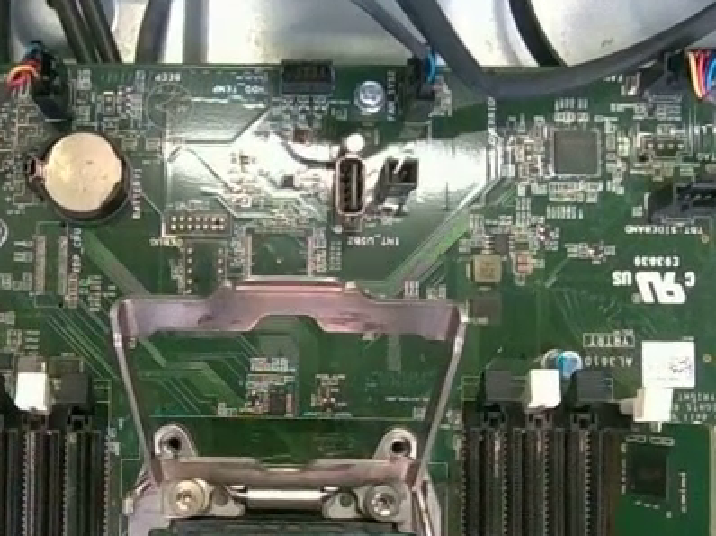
Q: From the camera, how far is the chip at x=576, y=146? Measure in inches. Round it. Don't use digits.
A: Seven inches.
